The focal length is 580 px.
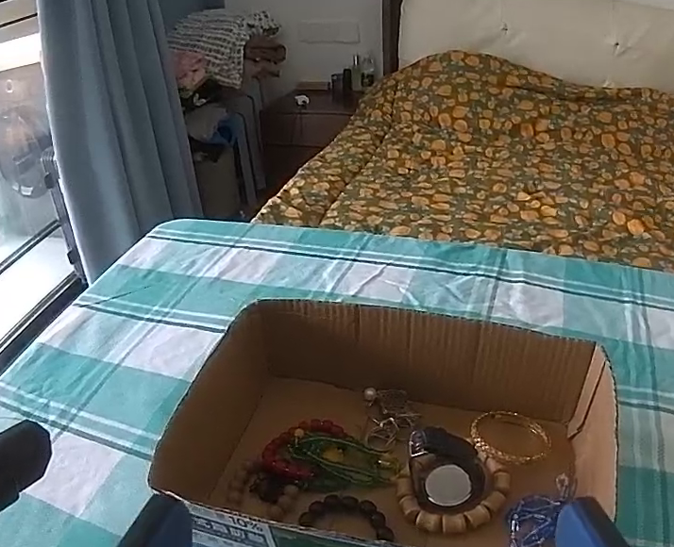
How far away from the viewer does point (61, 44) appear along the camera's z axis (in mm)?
1564

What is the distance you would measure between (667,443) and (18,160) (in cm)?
259.8

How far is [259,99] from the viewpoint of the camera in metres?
2.435

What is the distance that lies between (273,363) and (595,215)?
118.7 centimetres

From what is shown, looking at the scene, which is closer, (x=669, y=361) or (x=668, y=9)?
(x=669, y=361)

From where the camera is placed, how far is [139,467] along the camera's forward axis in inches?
17.81

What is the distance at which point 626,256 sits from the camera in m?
1.235

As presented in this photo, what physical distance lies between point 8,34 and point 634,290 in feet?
9.086

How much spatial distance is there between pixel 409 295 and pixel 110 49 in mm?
1503

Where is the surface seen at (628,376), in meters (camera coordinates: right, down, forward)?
(0.279, 0.094, 0.501)

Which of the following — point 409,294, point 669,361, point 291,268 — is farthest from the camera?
point 291,268

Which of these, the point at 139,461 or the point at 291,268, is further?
the point at 291,268

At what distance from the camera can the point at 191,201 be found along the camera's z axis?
212.4 centimetres

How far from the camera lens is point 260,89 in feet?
7.997

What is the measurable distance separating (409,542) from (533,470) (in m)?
0.118

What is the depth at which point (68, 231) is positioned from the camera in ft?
6.487

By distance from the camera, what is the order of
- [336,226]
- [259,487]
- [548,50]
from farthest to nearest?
[548,50]
[336,226]
[259,487]

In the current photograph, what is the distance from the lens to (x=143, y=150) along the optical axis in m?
1.867

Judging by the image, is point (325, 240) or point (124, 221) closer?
point (325, 240)

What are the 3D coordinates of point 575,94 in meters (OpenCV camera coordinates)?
(0.854, -0.675, 1.927)

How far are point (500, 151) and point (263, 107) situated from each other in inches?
45.82

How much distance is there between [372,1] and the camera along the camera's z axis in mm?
2313

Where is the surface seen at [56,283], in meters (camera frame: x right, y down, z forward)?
(-1.096, 0.014, 2.079)
